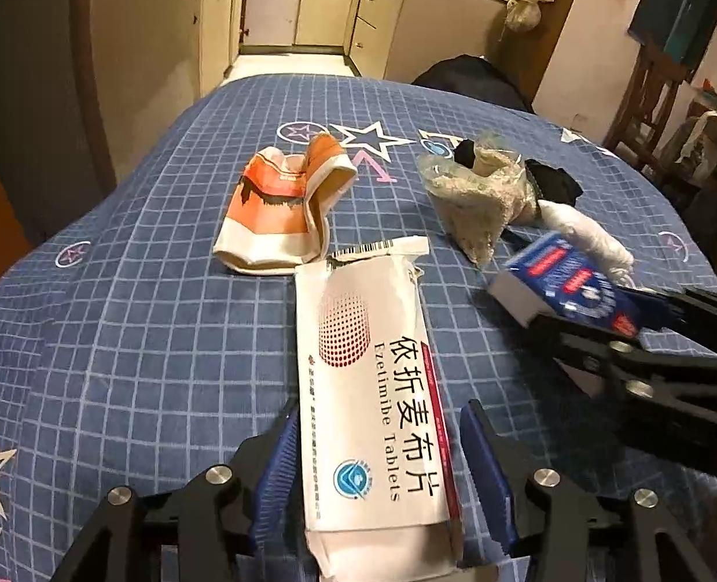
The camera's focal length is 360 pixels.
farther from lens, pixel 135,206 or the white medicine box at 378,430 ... pixel 135,206
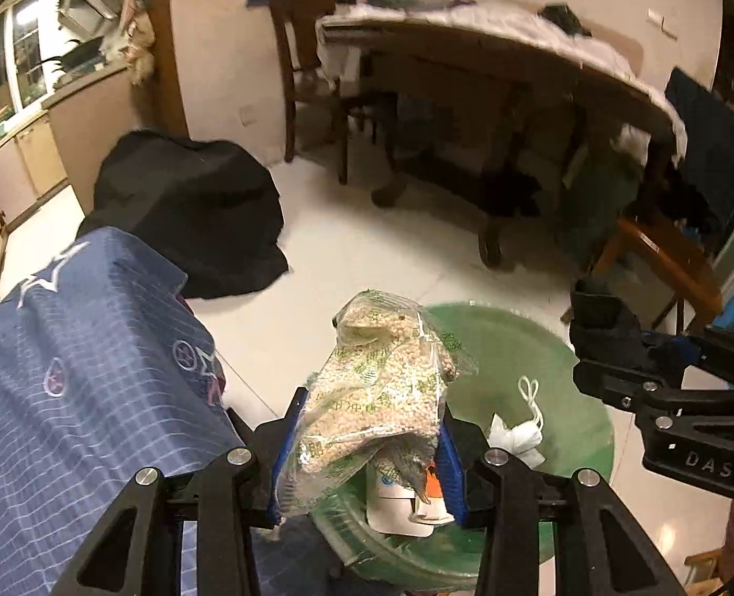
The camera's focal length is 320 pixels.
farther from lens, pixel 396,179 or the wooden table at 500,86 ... pixel 396,179
